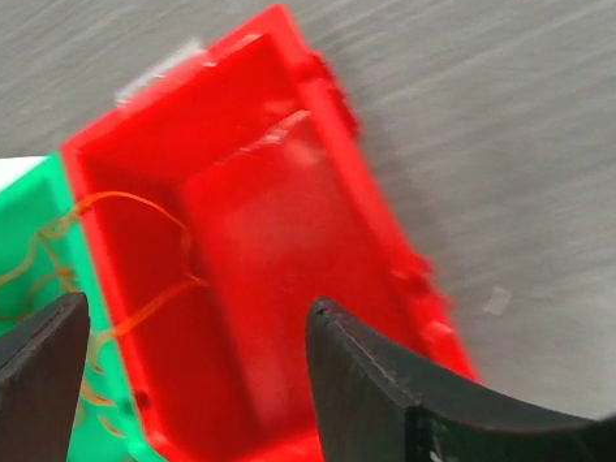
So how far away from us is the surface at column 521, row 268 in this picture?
Approx. 10.2 inches.

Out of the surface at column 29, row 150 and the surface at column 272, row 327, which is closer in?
The surface at column 272, row 327.

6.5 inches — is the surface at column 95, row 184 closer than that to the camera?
No.

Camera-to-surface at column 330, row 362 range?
Approx. 4.9 inches.

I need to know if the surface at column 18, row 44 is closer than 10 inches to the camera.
No.

